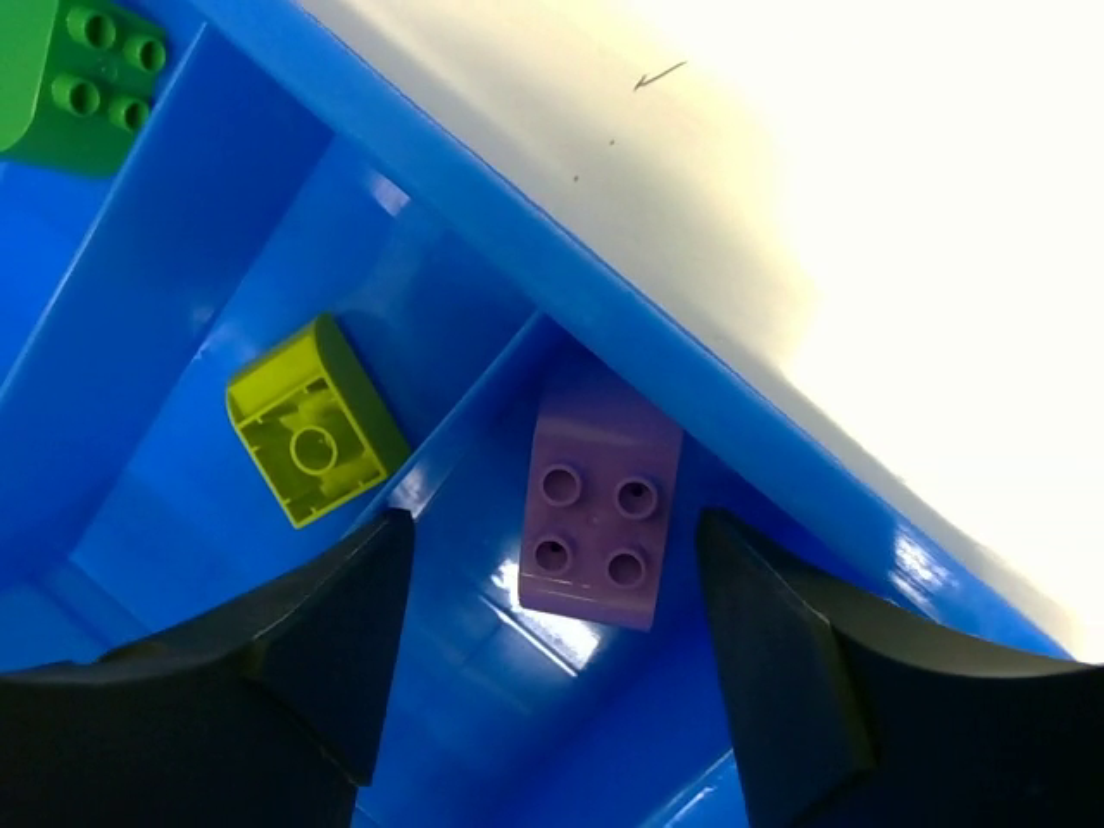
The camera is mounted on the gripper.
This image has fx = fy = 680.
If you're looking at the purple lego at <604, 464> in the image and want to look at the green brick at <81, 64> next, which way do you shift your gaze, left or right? Left
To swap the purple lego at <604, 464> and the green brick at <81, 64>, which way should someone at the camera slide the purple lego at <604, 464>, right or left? Left
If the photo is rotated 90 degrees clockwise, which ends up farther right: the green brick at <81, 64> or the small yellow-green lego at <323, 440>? The green brick
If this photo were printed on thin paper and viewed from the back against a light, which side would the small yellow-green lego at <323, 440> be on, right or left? Right
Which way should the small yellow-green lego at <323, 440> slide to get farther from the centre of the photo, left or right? Left
